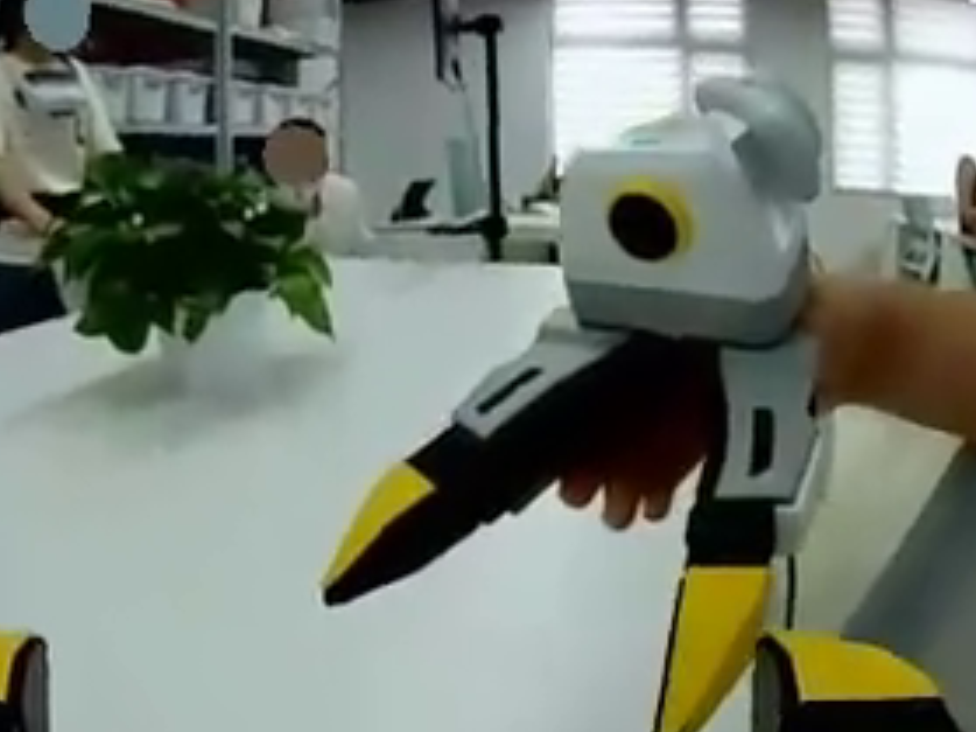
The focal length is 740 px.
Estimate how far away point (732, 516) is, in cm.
17.9
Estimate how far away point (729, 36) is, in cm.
533.2
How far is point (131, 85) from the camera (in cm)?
297.1
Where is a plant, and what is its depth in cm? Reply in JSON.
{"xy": [162, 239], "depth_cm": 79.7}
